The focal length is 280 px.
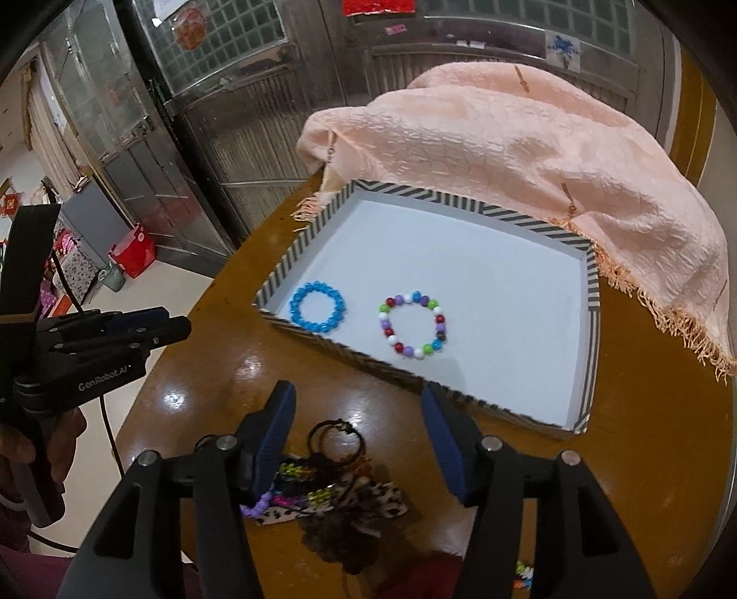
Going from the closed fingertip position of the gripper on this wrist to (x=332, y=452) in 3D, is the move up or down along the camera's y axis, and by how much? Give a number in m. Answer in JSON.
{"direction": "down", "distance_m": 0.081}

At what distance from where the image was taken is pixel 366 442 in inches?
8.70

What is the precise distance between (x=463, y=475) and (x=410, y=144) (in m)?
0.388

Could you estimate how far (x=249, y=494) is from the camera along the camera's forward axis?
62mm

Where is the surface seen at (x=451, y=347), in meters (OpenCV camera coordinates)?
(0.088, 0.030, 0.249)

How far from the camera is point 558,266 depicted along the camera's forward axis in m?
0.268

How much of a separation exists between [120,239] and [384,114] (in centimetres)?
287.5

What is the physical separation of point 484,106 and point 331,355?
17.21 inches

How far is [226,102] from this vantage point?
700 millimetres

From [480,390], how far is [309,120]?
0.450 metres

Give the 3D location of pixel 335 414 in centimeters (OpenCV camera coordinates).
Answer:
(-1.8, 8.8, 24.0)

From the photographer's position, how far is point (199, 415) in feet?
0.856

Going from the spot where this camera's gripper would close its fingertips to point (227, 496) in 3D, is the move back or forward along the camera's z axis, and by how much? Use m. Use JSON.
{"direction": "back", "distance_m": 0.075}

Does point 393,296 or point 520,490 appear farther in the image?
point 393,296

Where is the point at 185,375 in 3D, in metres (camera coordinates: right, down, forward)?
(-0.208, 0.073, 0.293)

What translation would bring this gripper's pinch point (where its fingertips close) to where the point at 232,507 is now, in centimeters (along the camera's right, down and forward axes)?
(-3.1, 1.0, -7.8)

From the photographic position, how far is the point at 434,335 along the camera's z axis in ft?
0.848

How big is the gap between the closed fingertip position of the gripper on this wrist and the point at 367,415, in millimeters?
116

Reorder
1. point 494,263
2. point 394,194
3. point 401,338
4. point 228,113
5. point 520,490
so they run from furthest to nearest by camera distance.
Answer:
1. point 228,113
2. point 394,194
3. point 494,263
4. point 401,338
5. point 520,490

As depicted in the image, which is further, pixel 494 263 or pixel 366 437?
pixel 494 263

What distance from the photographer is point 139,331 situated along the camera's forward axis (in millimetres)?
143

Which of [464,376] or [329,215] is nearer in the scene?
[464,376]

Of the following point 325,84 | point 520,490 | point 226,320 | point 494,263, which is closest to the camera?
point 520,490

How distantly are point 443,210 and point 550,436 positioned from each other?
0.288 meters

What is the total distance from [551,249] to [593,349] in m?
0.151

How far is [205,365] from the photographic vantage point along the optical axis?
29.5cm

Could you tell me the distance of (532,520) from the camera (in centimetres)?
15.0
